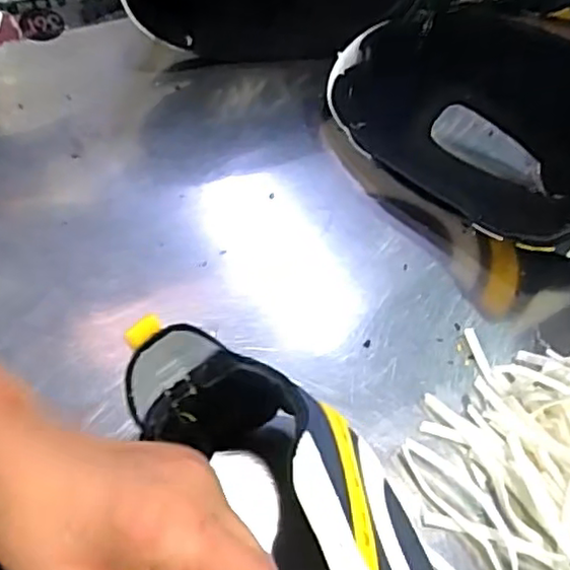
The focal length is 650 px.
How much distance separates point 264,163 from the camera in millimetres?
484

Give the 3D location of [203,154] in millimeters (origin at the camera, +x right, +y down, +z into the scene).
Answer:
(-59, -94, 485)

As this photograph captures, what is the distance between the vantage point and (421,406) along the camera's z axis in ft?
1.240

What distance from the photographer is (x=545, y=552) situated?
327 mm

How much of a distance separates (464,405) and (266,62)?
326 millimetres

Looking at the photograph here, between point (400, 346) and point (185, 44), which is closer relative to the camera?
point (400, 346)

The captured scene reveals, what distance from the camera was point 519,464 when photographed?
0.351m

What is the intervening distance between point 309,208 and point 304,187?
16 millimetres

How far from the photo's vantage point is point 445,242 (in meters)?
0.459

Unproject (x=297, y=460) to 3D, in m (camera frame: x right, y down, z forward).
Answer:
(0.005, 0.071, 0.260)

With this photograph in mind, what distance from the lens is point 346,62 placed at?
51.1 cm

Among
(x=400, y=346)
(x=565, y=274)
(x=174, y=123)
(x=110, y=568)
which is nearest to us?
(x=110, y=568)

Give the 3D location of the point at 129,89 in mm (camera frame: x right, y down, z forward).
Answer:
(-115, -143, 499)

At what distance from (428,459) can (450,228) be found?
7.05 inches

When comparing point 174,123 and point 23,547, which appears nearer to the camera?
point 23,547

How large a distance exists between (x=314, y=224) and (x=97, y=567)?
0.959ft

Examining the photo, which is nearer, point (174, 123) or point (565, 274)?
point (565, 274)

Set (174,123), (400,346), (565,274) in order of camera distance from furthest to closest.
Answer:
(174,123), (565,274), (400,346)

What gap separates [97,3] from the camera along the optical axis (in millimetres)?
555

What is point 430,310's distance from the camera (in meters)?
0.420

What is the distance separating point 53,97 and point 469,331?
1.120 ft

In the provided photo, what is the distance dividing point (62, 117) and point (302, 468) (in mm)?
346

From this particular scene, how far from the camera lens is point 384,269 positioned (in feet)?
1.441
